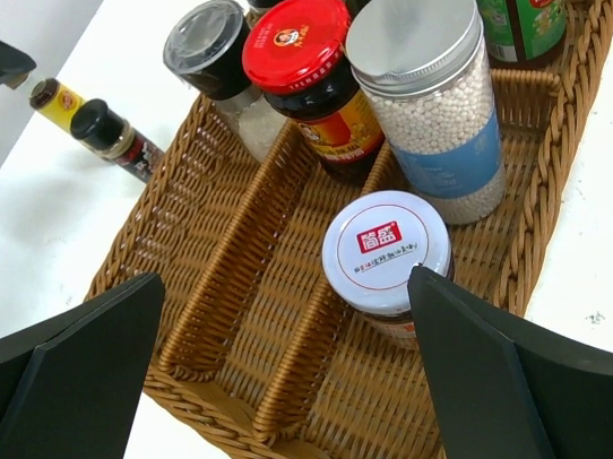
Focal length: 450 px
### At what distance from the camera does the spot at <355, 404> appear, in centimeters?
The depth is 28.1 centimeters.

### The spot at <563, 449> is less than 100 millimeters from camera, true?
Yes

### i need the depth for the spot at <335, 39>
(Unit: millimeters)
I'd say 229 millimeters.

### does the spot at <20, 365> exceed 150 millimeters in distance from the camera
No

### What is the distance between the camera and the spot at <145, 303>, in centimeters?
Roughly 13.2 centimeters.

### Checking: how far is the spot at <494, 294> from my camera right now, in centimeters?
I'd say 22.4 centimeters.

